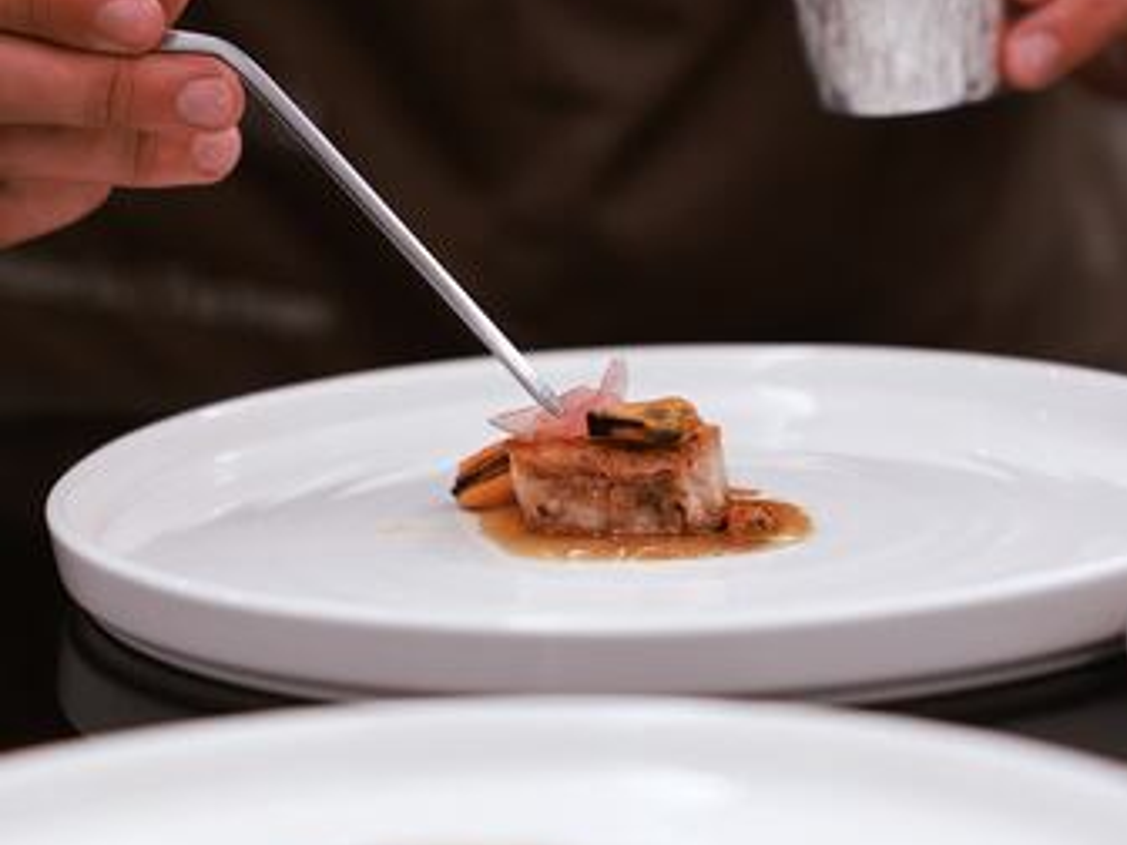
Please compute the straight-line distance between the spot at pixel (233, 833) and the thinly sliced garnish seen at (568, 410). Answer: 250 millimetres
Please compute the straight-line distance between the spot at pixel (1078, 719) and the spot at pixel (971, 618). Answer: 31 millimetres
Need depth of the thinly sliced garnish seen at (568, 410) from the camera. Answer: 974 millimetres
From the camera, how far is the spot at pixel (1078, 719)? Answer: 830 millimetres
